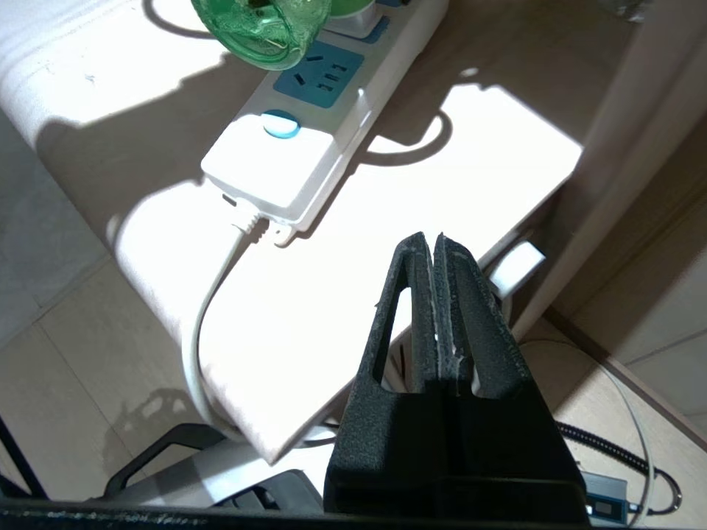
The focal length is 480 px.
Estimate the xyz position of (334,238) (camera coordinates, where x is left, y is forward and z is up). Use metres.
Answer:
(0.009, 0.227, 0.013)

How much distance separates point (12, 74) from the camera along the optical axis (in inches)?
12.81

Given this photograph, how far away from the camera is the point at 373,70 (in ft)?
0.726

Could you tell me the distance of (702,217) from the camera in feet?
1.402

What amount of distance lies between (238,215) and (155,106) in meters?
0.112

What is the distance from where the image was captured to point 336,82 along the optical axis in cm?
22.3

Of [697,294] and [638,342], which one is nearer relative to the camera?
[697,294]

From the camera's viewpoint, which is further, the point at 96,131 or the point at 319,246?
the point at 96,131

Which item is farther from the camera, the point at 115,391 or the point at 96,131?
the point at 115,391

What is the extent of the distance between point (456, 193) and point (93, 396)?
38.78 inches

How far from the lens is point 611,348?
75.4cm

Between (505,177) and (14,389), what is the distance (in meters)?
1.155

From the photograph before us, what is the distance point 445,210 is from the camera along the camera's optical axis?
22.3 centimetres

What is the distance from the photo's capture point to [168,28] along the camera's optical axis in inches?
12.29

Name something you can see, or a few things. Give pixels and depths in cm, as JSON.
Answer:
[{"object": "round blue button", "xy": [280, 125], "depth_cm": 21.9}]

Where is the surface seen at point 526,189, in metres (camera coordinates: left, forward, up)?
(-0.082, 0.221, 0.036)

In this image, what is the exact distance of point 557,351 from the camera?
888 millimetres

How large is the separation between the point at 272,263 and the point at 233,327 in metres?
0.034
